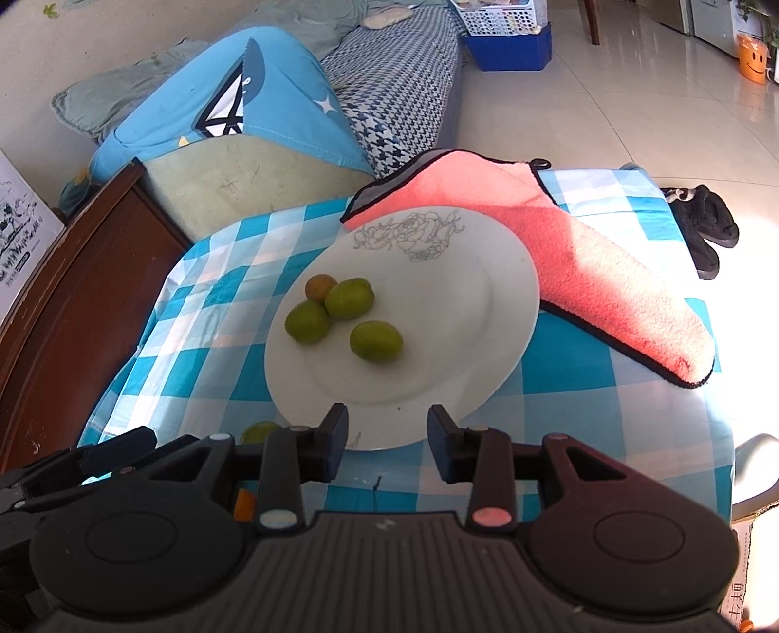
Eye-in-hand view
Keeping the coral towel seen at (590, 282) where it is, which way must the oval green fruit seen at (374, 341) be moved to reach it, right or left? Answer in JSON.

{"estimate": "right"}

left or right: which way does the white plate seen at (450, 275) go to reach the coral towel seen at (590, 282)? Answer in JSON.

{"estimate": "right"}

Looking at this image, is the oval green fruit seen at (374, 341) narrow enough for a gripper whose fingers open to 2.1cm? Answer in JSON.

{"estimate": false}

